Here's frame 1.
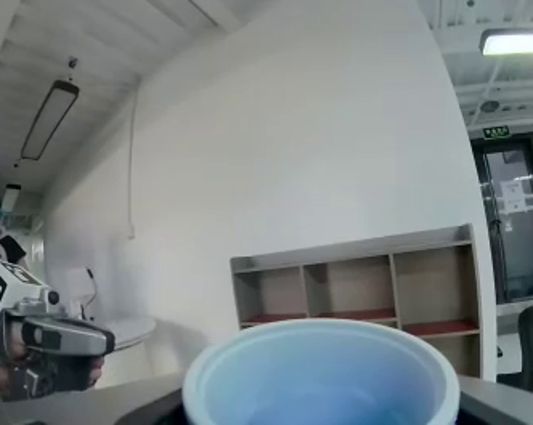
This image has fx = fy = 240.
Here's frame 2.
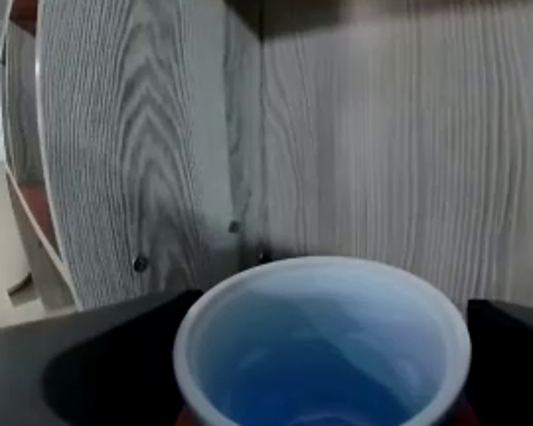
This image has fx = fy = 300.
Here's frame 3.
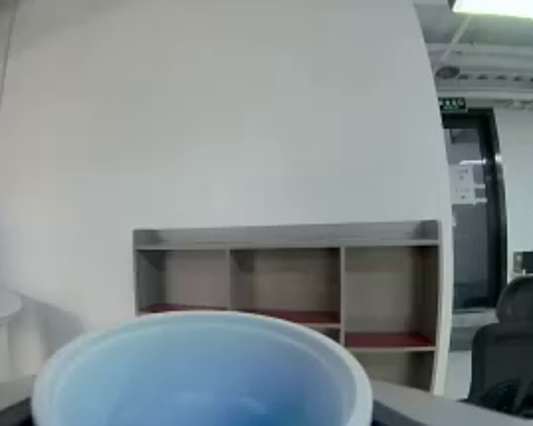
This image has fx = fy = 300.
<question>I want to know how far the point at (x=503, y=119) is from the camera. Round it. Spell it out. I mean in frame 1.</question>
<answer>two hundred nine centimetres</answer>
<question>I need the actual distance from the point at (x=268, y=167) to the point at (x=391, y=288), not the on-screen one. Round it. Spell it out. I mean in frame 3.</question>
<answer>fifty-three centimetres</answer>
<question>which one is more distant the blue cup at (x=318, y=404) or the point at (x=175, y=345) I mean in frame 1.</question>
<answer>the point at (x=175, y=345)</answer>
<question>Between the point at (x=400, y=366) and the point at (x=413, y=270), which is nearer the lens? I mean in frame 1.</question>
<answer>the point at (x=400, y=366)</answer>
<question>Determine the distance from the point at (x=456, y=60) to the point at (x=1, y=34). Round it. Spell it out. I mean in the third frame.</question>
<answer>three hundred forty-six centimetres</answer>
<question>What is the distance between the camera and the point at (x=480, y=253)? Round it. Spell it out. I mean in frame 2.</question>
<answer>thirteen centimetres</answer>
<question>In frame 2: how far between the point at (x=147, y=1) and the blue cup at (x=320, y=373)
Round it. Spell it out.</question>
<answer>nineteen centimetres</answer>
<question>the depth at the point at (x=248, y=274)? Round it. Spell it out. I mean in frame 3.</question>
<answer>ninety-five centimetres</answer>
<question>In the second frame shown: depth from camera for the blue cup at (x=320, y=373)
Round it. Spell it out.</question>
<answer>eleven centimetres</answer>
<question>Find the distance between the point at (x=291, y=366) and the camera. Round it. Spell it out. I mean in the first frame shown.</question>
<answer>nine centimetres</answer>
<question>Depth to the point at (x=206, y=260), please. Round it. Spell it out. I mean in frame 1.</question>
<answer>one hundred twenty-five centimetres</answer>
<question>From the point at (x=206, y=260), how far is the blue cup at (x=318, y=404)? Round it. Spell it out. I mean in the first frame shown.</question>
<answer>one hundred twenty-two centimetres</answer>
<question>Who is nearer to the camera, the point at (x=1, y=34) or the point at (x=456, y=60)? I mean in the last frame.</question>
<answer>the point at (x=1, y=34)</answer>
